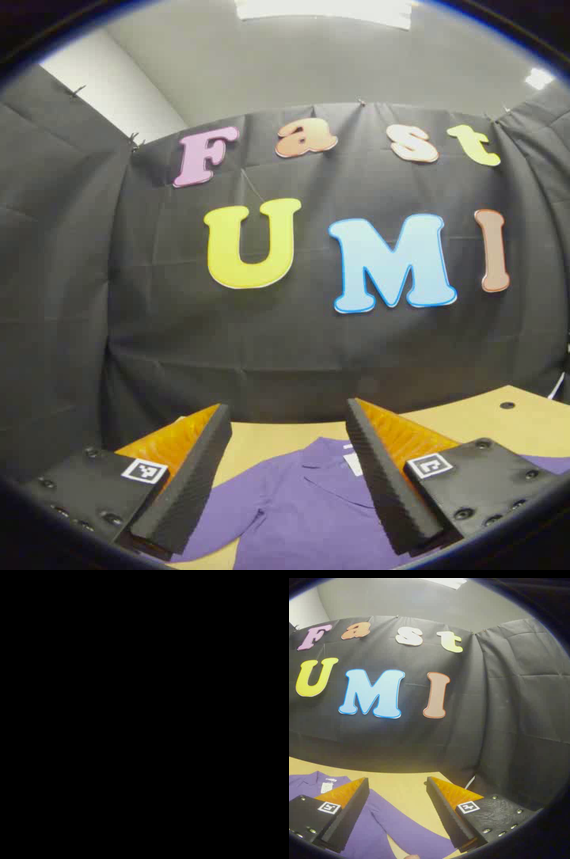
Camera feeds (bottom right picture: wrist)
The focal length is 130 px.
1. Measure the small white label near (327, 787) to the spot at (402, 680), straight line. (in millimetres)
Best guess: 711 mm.
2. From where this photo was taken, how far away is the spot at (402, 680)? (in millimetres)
Depth: 660 mm.
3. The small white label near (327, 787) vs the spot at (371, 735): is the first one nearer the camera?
Yes
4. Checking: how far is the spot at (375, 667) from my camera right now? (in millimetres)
I'd estimate 621 mm.
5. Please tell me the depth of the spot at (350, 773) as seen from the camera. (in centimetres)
I'd say 48.9 cm.
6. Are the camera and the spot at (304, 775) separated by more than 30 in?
No
